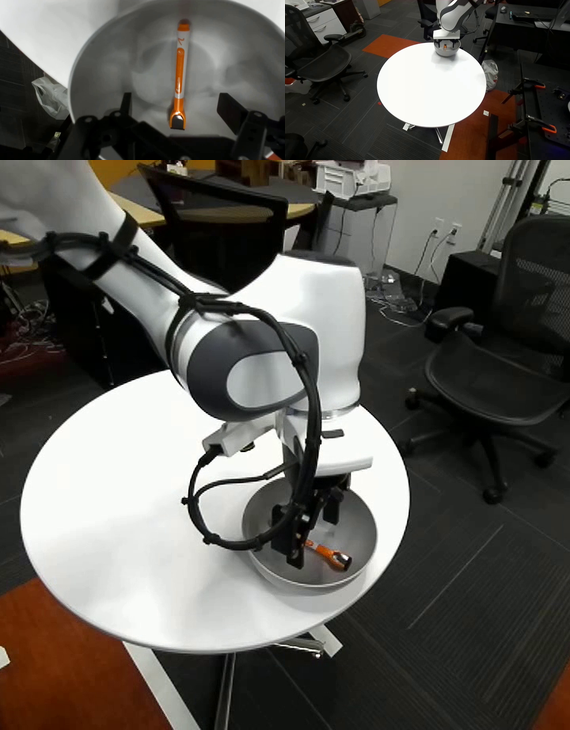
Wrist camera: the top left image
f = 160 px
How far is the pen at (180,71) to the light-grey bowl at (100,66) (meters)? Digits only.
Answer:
0.079
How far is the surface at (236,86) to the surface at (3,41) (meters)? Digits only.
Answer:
1.273
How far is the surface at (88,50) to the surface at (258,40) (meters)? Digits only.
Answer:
0.117
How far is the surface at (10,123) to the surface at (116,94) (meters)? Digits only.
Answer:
1.606
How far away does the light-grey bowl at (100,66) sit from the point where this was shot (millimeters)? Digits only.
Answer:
133
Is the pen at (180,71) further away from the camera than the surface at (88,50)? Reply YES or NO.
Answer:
YES.
